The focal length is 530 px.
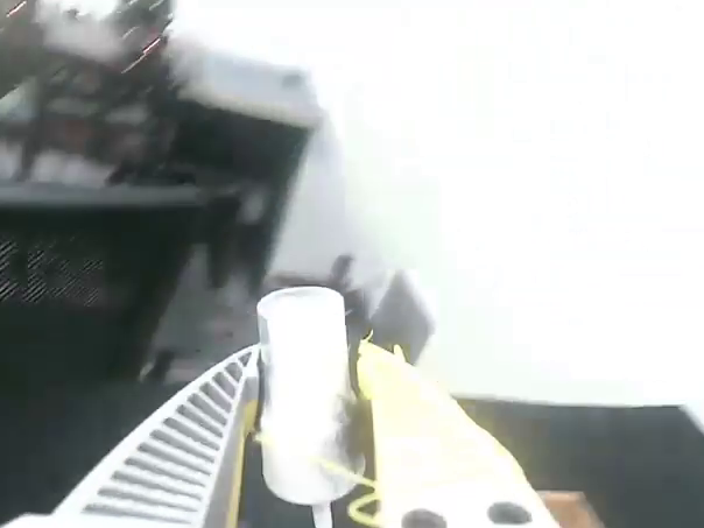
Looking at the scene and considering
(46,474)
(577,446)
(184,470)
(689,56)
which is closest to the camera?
(184,470)

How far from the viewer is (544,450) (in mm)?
605

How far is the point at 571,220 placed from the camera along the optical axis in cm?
104.4

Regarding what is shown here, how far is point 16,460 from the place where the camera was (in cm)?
44.7

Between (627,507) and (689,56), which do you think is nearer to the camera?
(627,507)

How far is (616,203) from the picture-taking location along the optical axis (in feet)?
3.15

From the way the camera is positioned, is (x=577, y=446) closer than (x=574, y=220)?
Yes

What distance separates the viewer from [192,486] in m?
0.08

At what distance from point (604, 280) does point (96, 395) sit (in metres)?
0.85

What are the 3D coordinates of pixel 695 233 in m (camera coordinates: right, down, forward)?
(0.537, -0.047, 0.834)

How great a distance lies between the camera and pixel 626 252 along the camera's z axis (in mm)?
935

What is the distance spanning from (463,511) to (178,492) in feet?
0.14

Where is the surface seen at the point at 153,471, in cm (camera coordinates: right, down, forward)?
(-3.2, 3.4, 8.5)

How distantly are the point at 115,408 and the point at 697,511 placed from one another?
623 millimetres

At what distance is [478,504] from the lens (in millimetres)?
77

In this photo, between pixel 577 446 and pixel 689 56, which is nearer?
pixel 577 446

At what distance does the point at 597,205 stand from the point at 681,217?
0.16 metres

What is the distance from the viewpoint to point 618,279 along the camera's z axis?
947 mm

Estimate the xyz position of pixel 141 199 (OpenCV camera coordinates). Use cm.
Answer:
(-30.2, -9.2, 75.6)

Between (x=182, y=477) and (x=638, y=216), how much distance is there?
0.99 metres

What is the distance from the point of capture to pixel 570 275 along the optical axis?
104.1cm

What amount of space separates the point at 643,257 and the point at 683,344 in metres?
0.16

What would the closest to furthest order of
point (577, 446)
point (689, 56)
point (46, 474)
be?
1. point (46, 474)
2. point (577, 446)
3. point (689, 56)
